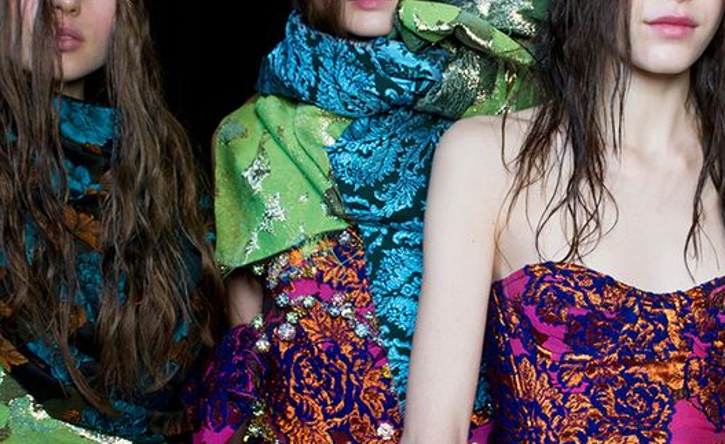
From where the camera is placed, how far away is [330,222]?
1.87m

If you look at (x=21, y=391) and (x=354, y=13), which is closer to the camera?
(x=21, y=391)

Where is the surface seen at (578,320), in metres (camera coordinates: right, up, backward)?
(0.21, -0.10, -1.52)

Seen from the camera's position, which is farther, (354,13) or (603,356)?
(354,13)

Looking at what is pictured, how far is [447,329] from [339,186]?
425mm

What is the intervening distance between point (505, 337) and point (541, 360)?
0.04 metres

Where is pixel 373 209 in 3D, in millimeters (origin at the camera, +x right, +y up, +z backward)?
(13, 14, -1843)

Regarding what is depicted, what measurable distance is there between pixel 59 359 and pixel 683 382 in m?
0.63

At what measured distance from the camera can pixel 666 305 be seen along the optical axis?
154 cm

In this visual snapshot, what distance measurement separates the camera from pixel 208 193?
2027 mm

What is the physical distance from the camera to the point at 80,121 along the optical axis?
5.84 ft

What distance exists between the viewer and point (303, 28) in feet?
6.50

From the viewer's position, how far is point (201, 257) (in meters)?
1.86

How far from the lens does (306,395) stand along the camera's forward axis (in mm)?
1825

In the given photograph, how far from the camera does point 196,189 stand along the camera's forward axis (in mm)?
1877

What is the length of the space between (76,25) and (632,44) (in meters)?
0.62

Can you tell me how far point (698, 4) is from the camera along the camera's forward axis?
1.59 m

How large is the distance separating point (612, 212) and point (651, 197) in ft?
0.19

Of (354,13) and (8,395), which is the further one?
(354,13)

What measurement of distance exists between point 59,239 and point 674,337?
639mm

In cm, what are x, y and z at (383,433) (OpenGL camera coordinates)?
(2, -24, -178)
